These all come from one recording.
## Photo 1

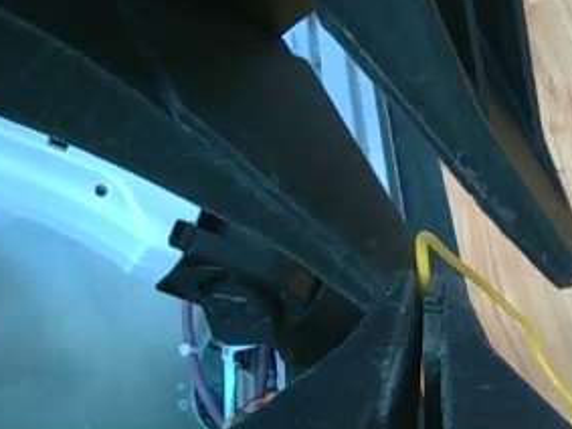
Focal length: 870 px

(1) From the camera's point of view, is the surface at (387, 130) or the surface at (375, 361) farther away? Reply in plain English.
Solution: Of the surface at (375, 361) and the surface at (387, 130), the more distant from the viewpoint is the surface at (387, 130).
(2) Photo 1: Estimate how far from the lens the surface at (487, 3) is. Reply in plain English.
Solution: Relative to the camera, the surface at (487, 3) sits at a depth of 16.7 cm.
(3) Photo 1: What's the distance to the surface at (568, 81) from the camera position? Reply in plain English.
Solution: The distance from the camera to the surface at (568, 81) is 53.0 cm.
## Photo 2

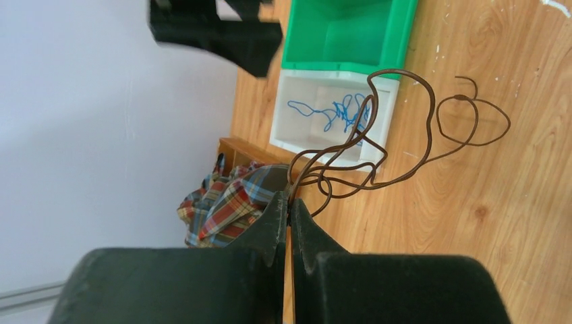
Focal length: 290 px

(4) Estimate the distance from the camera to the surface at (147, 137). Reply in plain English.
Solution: The estimated depth of the surface at (147, 137) from the camera is 63.6 cm.
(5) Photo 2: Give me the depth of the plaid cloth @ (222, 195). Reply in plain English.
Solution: The range from the camera to the plaid cloth @ (222, 195) is 49.9 cm.
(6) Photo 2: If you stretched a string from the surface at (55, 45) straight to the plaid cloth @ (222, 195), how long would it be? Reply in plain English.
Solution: Between the surface at (55, 45) and the plaid cloth @ (222, 195), the distance is 39.4 cm.
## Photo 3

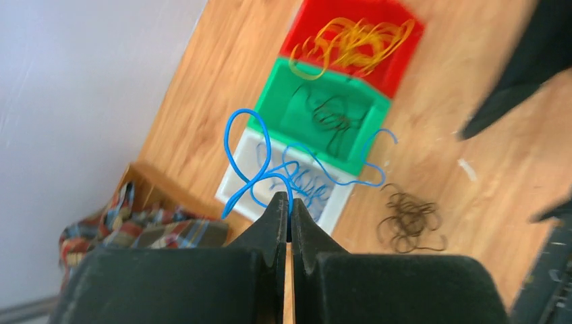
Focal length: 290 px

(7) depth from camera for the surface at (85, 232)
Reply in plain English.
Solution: The z-distance from the camera to the surface at (85, 232) is 52.0 cm.
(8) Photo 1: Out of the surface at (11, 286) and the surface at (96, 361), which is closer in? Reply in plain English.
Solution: From the camera's viewpoint, the closer of the surface at (11, 286) and the surface at (96, 361) is the surface at (96, 361).
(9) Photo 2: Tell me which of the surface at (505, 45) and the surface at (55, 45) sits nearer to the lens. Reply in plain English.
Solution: Of the surface at (505, 45) and the surface at (55, 45), nearest the camera position is the surface at (505, 45).
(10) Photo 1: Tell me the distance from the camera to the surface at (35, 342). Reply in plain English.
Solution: The surface at (35, 342) sits 68.9 cm from the camera.
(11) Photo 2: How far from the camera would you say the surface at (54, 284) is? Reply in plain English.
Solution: Seen from the camera, the surface at (54, 284) lies at a depth of 60.2 cm.
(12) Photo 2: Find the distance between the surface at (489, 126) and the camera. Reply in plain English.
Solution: The surface at (489, 126) sits 30.9 cm from the camera.
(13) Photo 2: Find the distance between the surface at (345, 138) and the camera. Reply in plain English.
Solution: The camera is separated from the surface at (345, 138) by 45.7 cm.
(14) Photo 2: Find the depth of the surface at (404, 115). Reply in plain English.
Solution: The surface at (404, 115) appears at a camera distance of 38.4 cm.
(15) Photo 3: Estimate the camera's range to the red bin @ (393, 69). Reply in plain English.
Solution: Seen from the camera, the red bin @ (393, 69) lies at a depth of 41.3 cm.
